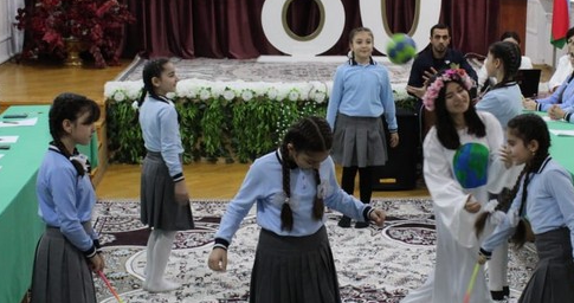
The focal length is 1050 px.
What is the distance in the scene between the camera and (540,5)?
12.1 metres

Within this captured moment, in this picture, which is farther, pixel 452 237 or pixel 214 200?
pixel 214 200

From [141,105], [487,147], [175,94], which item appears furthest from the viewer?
[175,94]

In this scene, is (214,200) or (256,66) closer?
(214,200)

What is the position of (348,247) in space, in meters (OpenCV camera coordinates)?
(0.43, 0.67, 7.25)

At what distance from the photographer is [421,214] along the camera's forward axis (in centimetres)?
807

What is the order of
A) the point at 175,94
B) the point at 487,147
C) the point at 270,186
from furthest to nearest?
the point at 175,94
the point at 487,147
the point at 270,186

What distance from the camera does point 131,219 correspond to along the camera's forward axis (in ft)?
26.0

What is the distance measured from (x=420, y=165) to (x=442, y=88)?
3.90 metres

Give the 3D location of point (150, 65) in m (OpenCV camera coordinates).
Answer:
(-0.77, -0.49, 6.00)

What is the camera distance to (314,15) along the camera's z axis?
12995mm

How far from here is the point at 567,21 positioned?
10.1 metres

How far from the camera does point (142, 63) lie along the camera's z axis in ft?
40.7

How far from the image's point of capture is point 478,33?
1315 centimetres

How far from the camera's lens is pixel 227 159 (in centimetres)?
967

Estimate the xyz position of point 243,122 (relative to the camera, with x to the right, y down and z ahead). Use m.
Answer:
(-0.40, -0.26, 9.56)

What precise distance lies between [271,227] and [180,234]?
3311 millimetres

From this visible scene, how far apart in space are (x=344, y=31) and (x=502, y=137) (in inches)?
319

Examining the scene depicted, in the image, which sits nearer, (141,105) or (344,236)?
(141,105)

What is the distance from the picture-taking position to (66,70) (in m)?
11.6

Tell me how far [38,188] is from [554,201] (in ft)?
7.16

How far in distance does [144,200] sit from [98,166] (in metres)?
2.83

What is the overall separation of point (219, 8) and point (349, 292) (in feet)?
23.6
